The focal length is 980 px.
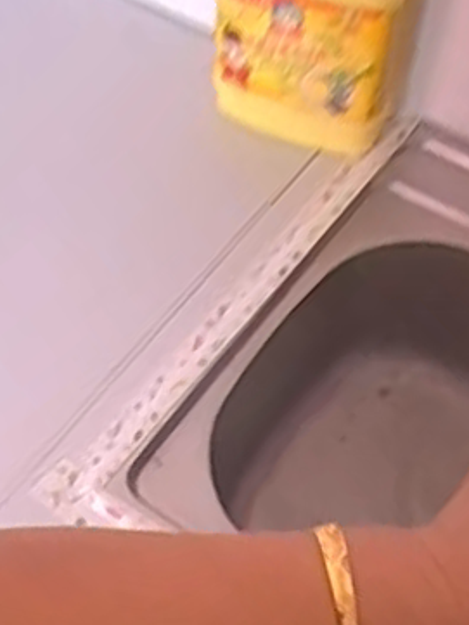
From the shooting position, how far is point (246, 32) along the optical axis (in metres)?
0.79

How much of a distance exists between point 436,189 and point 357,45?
147 millimetres

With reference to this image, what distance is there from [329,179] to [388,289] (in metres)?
0.10

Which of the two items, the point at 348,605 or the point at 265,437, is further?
the point at 265,437

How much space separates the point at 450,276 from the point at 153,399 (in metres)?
0.30

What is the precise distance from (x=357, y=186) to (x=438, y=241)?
8.1 centimetres

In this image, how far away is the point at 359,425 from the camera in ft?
2.86

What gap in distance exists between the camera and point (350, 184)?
0.82 meters

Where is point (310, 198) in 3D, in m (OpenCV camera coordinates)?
(0.062, -0.093, 0.832)

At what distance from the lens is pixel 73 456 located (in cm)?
67.9

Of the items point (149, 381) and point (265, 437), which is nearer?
point (149, 381)

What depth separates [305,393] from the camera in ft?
2.76

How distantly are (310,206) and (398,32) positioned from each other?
146mm

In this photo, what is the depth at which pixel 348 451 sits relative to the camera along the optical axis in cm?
87.4

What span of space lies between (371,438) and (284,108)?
0.29 metres

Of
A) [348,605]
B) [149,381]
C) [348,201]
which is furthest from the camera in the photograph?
[348,201]

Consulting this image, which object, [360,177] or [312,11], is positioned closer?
[312,11]

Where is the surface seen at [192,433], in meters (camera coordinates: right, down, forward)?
(-0.029, 0.086, 0.692)

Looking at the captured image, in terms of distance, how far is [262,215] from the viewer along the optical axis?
0.83 m

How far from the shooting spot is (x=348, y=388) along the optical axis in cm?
86.0

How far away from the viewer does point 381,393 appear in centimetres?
88.1

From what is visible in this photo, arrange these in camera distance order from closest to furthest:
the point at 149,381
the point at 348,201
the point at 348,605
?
the point at 348,605
the point at 149,381
the point at 348,201

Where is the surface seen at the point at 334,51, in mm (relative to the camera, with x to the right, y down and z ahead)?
(74, -195, 770)
